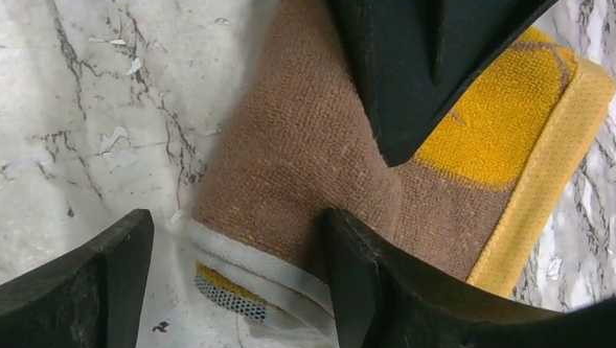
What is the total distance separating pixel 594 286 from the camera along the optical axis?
0.242 meters

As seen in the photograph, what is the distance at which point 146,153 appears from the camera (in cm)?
15.5

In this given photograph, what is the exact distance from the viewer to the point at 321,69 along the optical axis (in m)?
0.142

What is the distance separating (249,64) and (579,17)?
0.524ft

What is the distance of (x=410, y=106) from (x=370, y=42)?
0.030 metres

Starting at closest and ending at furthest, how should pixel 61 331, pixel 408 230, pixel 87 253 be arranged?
1. pixel 61 331
2. pixel 87 253
3. pixel 408 230

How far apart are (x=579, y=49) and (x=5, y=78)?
241 millimetres

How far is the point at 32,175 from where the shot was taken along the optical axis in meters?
0.142

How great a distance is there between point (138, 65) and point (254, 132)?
49 millimetres

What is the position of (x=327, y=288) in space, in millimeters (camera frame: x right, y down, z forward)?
(6, 36, 144)

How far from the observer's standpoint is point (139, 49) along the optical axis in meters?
0.151

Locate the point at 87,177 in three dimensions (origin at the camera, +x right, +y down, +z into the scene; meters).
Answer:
(-0.076, 0.001, 0.149)

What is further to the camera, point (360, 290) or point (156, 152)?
point (156, 152)

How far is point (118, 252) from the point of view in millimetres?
104

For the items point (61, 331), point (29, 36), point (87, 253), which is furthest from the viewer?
point (29, 36)

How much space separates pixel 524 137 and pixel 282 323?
4.53 inches

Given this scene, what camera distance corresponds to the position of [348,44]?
14.1 centimetres

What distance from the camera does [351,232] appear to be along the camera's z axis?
120 mm

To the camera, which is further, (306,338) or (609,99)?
(609,99)

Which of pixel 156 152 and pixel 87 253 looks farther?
pixel 156 152

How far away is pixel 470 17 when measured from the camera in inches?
5.18

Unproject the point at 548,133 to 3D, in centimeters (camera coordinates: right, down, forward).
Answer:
(9.0, -1.6, 18.0)
